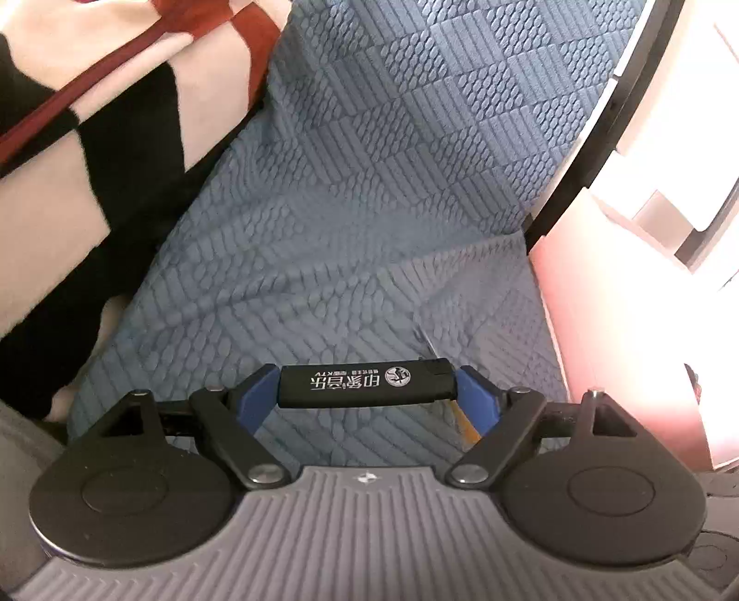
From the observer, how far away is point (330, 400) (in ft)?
0.41

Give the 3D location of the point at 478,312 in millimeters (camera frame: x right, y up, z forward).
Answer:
(104, -21, 325)

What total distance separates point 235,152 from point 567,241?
40.0cm

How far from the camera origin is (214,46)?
195mm

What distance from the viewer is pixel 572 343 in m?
0.34

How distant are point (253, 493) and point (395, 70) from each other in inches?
14.53

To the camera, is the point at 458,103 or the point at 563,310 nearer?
the point at 458,103

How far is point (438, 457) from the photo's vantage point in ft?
0.72

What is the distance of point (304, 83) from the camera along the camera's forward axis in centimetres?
30.9

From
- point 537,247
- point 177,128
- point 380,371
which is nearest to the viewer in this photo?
point 380,371

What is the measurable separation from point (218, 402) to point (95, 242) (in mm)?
132

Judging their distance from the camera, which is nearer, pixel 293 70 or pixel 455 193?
pixel 293 70

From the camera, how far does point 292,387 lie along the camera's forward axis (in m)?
0.13

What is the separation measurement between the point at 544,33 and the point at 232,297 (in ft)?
1.32

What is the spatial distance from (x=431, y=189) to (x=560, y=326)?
228mm

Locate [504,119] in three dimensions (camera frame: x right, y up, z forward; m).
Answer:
(0.148, 0.191, 0.332)

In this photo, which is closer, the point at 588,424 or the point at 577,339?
the point at 588,424

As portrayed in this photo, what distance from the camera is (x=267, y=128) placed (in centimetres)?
32.1

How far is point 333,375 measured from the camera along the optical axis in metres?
0.13

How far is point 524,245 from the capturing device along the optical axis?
1.410 ft

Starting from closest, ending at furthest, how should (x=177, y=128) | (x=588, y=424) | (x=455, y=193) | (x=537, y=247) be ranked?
(x=588, y=424)
(x=177, y=128)
(x=455, y=193)
(x=537, y=247)

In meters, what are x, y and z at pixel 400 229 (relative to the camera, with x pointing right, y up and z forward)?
(0.032, 0.067, 0.371)

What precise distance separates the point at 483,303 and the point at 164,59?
34.5 centimetres
